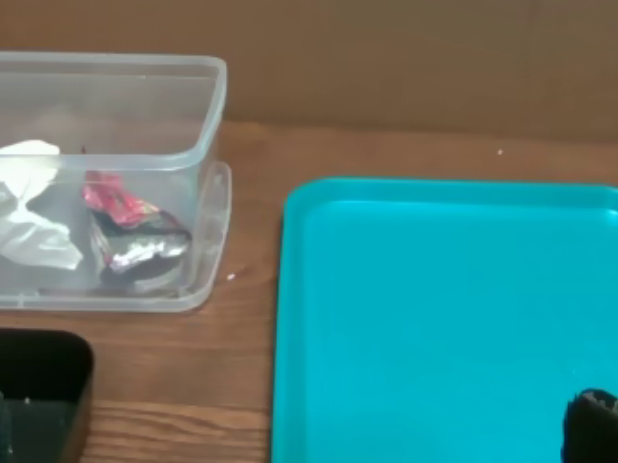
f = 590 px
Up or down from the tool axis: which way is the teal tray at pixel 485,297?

Move the gripper down.

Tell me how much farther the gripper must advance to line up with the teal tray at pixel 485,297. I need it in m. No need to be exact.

0.24 metres forward.

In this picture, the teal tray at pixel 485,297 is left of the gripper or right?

I'm going with right.

